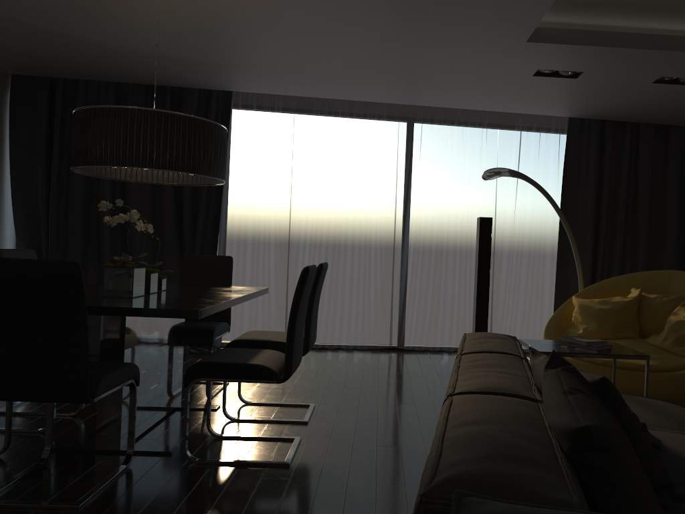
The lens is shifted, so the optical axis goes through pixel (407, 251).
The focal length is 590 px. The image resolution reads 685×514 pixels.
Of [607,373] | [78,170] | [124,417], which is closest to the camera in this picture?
[124,417]

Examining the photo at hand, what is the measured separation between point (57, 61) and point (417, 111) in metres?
3.32

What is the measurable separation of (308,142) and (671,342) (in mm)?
3948

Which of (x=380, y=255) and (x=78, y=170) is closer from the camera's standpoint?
(x=78, y=170)

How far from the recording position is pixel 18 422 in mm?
3302

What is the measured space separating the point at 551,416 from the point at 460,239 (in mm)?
5076

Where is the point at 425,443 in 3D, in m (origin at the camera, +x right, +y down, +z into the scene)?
(0.10, 1.07, 3.26)

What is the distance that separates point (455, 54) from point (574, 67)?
3.02 feet

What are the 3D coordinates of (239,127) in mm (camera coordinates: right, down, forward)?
(-1718, -1264, 6020)

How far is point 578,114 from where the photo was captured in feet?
19.2

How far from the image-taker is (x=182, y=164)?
120 inches

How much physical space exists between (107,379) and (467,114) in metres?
4.81

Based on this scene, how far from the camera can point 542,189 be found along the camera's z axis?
16.7ft

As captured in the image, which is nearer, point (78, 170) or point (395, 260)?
point (78, 170)

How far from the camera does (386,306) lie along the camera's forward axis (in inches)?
246

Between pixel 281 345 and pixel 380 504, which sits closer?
pixel 380 504

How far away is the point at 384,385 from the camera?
4632 millimetres

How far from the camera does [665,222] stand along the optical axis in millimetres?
6291

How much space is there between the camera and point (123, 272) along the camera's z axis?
2974mm

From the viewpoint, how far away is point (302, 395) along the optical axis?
4202mm

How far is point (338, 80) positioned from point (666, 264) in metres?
3.93

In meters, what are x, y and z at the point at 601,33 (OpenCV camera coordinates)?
(1.31, -1.47, 3.98)

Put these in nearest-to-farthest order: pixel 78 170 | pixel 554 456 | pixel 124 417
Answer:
pixel 554 456, pixel 124 417, pixel 78 170
